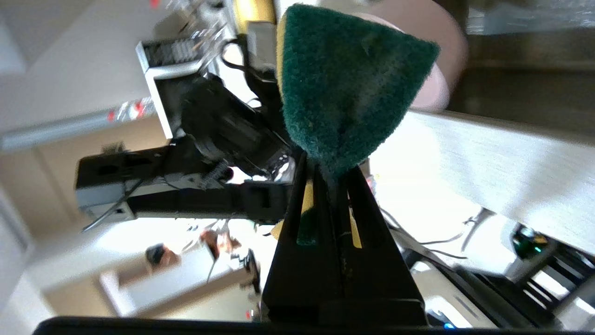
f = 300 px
please estimate depth for pixel 416,139 Answer: 403 mm
Need the closer of pixel 463,141 and pixel 81,102 to the camera. Answer: pixel 463,141
If I drew a straight line from pixel 49,41 to pixel 416,139, how long would it be? Answer: 1708 mm
Pixel 539,169 — depth? Answer: 274 mm
depth of pixel 49,41 Answer: 1368 mm
What's the distance from my viewpoint to pixel 175,49? Answer: 1162 mm
Can you estimate how far pixel 175,49 is from pixel 463,141? Answer: 1142 mm
